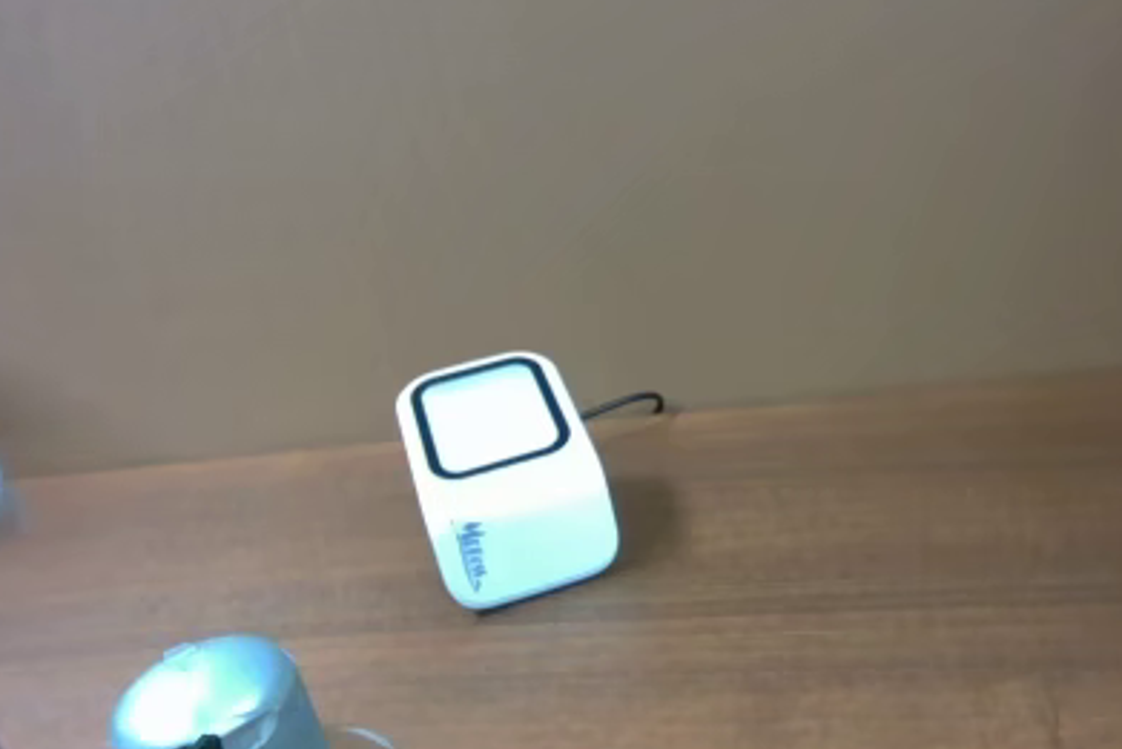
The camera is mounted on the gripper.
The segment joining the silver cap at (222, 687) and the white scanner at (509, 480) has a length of 12 inches.
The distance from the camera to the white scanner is 18 inches.
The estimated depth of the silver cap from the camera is 6 inches.
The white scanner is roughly 4 inches across.
